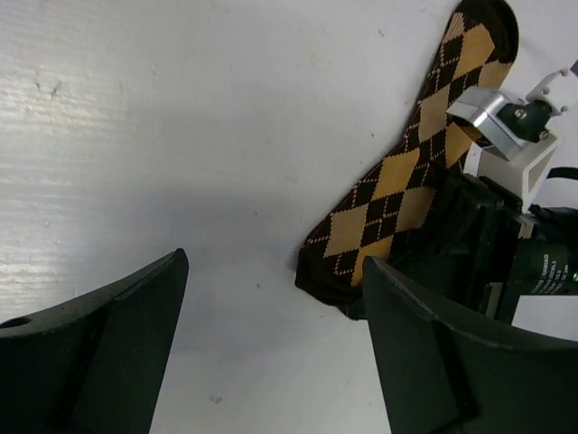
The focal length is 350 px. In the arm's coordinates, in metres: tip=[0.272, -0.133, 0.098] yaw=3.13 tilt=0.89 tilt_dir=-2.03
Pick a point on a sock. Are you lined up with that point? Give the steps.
Sock: pixel (384, 210)
Where the gripper would land if it went straight down: (212, 233)
Gap right in the picture ≈ 0.135 m
Gap up in the picture ≈ 0.013 m
Picture right, in the arm's axes = (cos(yaw), sin(yaw)) = (cos(3.13), sin(3.13)) = (-1.000, 0.012)
Picture up, in the arm's axes = (-sin(yaw), cos(yaw)) = (-0.012, -1.000)
Move = gap right * picture right + gap up * picture up = 0.135 * (-1.000, 0.012) + 0.013 * (-0.012, -1.000) = (-0.135, -0.011) m
Goal = tip + move = (0.272, -0.133) + (-0.135, -0.011) = (0.137, -0.144) m
Distance to move = sqrt((-0.135)^2 + (-0.011)^2) = 0.135 m
Lined up (within 0.02 m)? 0.135 >= 0.02, so no
